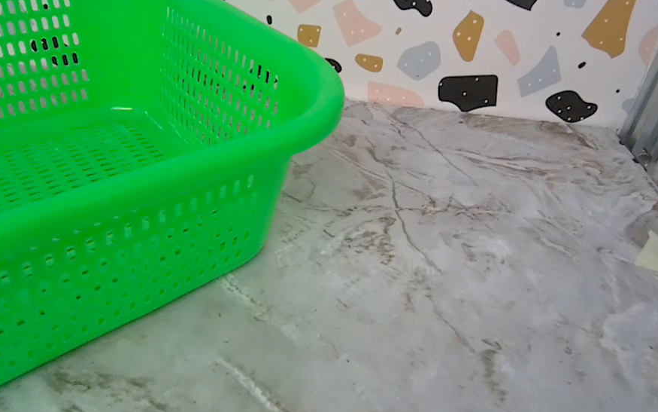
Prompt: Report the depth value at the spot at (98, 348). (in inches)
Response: 9.0 inches

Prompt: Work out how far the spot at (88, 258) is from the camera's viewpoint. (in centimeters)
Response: 19.0 centimeters

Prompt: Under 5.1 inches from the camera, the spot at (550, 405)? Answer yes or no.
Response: no

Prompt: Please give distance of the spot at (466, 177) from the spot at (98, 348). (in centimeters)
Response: 26.6 centimeters

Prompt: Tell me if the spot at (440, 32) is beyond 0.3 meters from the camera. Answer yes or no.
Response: yes

